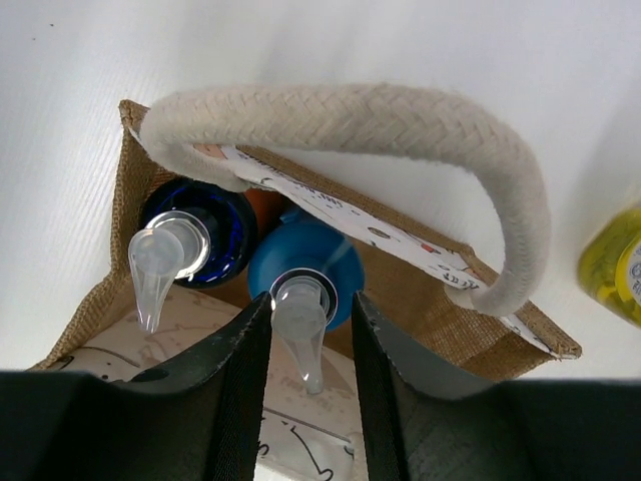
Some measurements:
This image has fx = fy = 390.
the yellow bottle located at (611, 261) lateral offset relative to the gripper:
21.9cm to the right
the bag located at (499, 348) horizontal offset from tool tip:
9.0cm to the right
approach-axis distance from the jaw tips to the lighter blue-capped bottle located at (305, 263):
1.9cm
sideways offset of the lighter blue-capped bottle located at (305, 263) from fingertips:
0.2cm to the left
the yellow bottle located at (611, 261) distance along gripper axis:
9.4cm
the bag located at (499, 348) observed depth:
18.9cm
